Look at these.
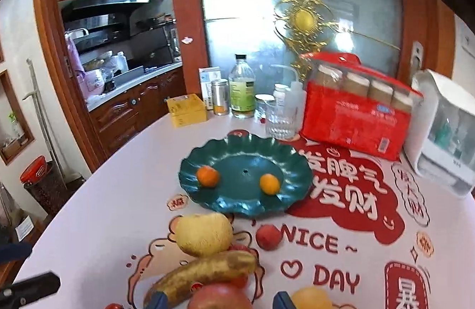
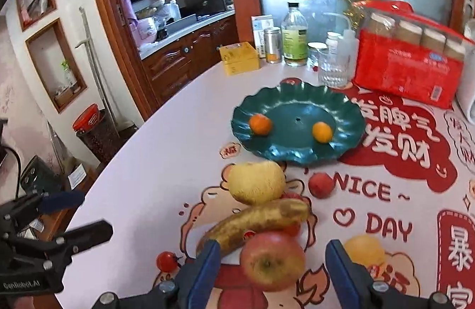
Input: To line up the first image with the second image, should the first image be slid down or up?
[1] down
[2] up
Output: 2
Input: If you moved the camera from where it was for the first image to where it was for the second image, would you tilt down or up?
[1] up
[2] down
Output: 2
